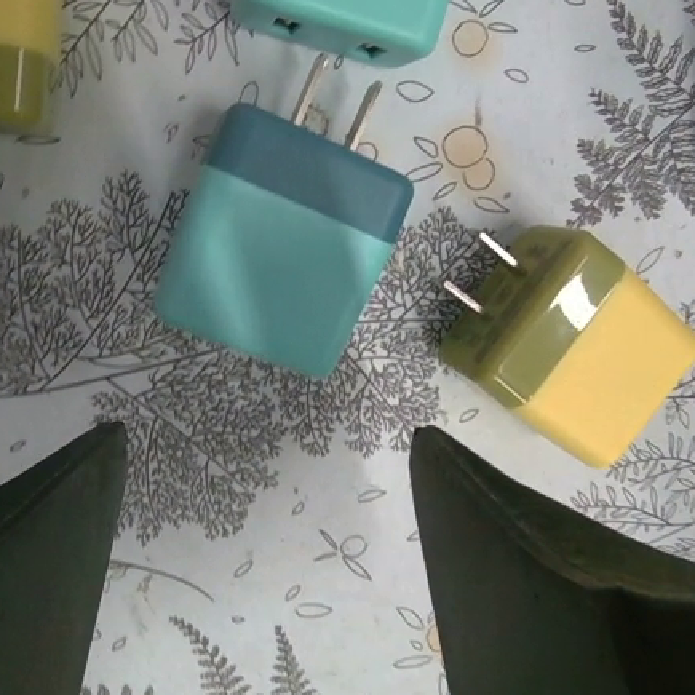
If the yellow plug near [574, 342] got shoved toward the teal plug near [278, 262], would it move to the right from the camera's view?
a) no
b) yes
a
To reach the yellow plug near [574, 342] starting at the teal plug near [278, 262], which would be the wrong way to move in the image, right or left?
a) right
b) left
b
